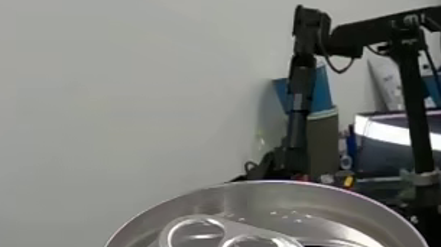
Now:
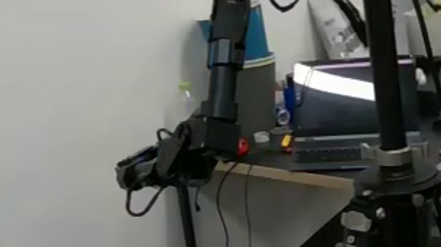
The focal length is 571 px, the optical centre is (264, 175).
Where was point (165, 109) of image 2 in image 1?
[243, 154]
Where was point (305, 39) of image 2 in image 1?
[366, 93]
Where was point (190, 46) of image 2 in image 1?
[265, 103]
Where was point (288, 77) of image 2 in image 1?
[350, 127]
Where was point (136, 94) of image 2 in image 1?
[219, 142]
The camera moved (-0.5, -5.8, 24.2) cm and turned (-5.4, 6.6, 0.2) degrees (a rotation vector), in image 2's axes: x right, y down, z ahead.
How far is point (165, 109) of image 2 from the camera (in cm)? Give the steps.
Same point in image 1: (243, 154)
Lens distortion: small
Corrected for the turn = (243, 154) rotated by (5.4, -6.6, -0.2) degrees = (176, 99)
Shift in x = 176 − 165 = 11 px
Pixels from centre = 176 − 264 = -88 px
Depth = (focal length × move right − pixels from centre × move ahead) / shift = (571 × (-0.5) − (-88) × 24.2) / 11 = (-285.5 − (-2129.6)) / 11 = 1844.1 / 11 = 167.6 cm
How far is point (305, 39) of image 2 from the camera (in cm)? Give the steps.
Same point in image 1: (366, 93)
Lens distortion: small
Corrected for the turn = (366, 93) rotated by (5.4, -6.6, -0.2) degrees = (300, 38)
Shift in x = 300 − 305 = -5 px, too small to triangulate
Depth ≈ 232.7 cm
